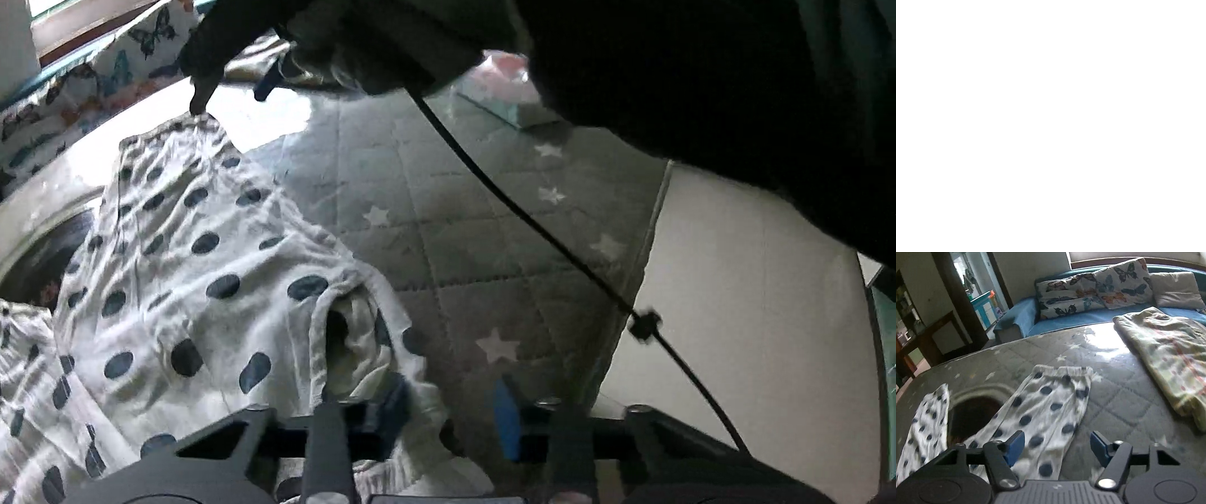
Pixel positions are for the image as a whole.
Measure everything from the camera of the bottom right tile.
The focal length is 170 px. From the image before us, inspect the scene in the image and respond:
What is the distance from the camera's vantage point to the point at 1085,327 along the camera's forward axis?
0.437 metres

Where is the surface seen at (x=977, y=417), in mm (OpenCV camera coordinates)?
(-142, 72, 296)

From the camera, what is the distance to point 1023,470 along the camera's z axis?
0.189 metres

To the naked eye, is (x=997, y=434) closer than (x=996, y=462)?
No

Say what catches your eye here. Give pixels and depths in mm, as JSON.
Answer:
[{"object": "blue sofa", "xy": [1023, 315], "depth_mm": 1307}, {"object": "folded pale floral cloth", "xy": [1182, 372], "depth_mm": 209}, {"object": "grey star-quilted table cover", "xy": [1121, 399], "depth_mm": 229}]

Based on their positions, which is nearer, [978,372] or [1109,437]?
[1109,437]

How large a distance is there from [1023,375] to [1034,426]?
0.138m

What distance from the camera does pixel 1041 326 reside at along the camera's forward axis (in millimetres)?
1387

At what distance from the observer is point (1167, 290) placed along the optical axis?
1.211 m

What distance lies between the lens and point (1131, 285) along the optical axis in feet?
4.315

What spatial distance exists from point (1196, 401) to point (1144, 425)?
0.082 meters

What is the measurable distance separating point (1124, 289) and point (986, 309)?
8.714ft

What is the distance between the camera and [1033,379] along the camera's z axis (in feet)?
1.067

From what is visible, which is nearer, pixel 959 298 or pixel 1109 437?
pixel 1109 437

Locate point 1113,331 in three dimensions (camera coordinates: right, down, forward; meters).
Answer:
(0.149, -0.115, 0.383)

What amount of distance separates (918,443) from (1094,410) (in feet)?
1.292

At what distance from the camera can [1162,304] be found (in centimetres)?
120.7

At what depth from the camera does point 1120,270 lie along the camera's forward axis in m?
1.278
